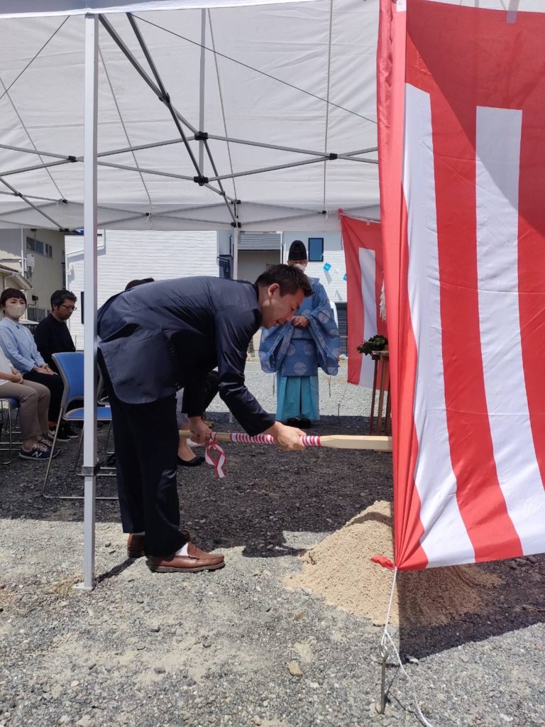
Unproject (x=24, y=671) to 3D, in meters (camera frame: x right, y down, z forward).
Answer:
(-0.83, 1.03, 1.68)

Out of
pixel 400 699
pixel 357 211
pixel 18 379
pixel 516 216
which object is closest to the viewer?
pixel 400 699

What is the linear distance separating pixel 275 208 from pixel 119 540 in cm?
424

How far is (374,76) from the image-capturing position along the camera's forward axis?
389 cm

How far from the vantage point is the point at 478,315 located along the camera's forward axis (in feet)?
5.95

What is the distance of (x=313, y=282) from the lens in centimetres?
537

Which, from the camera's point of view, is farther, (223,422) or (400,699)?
(223,422)

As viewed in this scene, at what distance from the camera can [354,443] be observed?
90.1 inches

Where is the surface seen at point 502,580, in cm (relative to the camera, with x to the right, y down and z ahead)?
(107, 100, 233)

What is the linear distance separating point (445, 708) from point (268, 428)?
112cm

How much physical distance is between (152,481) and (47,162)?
426 cm

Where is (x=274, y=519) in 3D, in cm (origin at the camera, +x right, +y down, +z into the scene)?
(1, 93, 300)

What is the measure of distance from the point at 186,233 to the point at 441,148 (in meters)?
17.2

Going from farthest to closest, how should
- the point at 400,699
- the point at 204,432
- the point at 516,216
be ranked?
the point at 204,432, the point at 516,216, the point at 400,699

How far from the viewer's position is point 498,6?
201 cm

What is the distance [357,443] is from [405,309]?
80 cm

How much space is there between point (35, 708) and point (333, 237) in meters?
17.1

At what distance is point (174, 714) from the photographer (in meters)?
1.50

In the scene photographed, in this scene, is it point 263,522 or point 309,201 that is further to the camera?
point 309,201

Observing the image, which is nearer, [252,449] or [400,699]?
[400,699]

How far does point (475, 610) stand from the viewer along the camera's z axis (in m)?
2.08

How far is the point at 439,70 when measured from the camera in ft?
5.74

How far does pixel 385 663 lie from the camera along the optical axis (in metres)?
1.58
